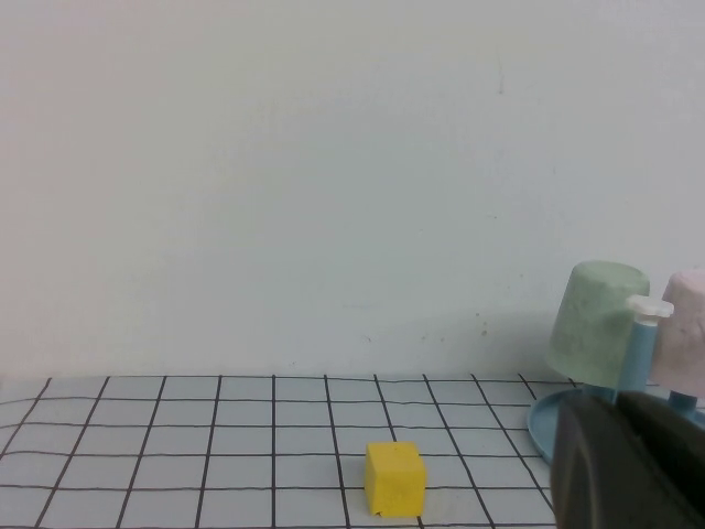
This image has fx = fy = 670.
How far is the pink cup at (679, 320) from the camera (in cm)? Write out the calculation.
True span ≈ 8.8 cm
Edge pixels: (679, 272), (679, 390)
Span in the image = 390 - 272 = 118 px
Distance from the camera = focal length · true span / span in the image = 670 · 8.8 / 118 = 50.0 cm
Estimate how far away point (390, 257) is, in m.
0.613
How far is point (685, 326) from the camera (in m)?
0.488
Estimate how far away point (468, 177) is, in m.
0.598
